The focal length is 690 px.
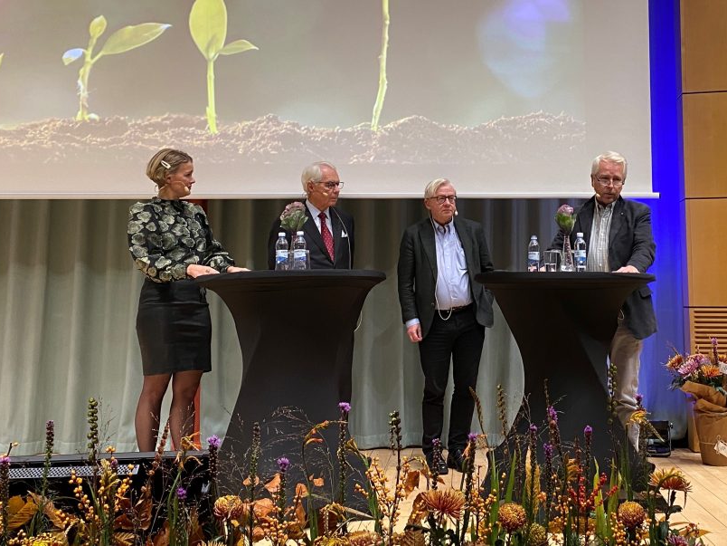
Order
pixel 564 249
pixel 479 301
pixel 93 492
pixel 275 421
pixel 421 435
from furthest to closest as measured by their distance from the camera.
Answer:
pixel 421 435 > pixel 479 301 > pixel 564 249 > pixel 275 421 > pixel 93 492

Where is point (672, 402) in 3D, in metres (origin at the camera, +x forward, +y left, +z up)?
(3.98, -1.74, -0.73)

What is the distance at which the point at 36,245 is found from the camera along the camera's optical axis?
4121 mm

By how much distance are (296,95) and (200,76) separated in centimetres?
53

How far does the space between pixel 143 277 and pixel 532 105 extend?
8.01ft

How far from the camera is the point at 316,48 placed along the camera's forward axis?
3.65 metres

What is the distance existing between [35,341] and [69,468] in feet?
9.50

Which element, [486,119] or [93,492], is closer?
[93,492]

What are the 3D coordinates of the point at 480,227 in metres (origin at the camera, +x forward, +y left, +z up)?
(3.39, -0.57, 0.22)

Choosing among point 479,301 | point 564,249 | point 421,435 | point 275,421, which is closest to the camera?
point 275,421

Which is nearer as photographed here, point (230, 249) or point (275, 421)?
point (275, 421)

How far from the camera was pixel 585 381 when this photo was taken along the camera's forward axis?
2.36 metres

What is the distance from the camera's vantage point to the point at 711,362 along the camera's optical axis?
3.52 m

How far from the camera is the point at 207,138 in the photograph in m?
3.63

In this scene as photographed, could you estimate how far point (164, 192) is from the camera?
2.79 meters

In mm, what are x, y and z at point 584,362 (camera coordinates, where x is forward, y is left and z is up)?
(2370, -745, -303)

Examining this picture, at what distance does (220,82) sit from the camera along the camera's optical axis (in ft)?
12.0

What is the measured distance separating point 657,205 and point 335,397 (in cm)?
262

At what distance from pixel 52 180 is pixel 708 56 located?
3.60 m

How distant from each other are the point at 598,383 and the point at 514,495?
2.14 feet

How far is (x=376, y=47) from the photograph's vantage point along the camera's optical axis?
11.9ft

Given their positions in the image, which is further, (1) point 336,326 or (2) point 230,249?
(2) point 230,249

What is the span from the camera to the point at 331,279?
2.11 meters
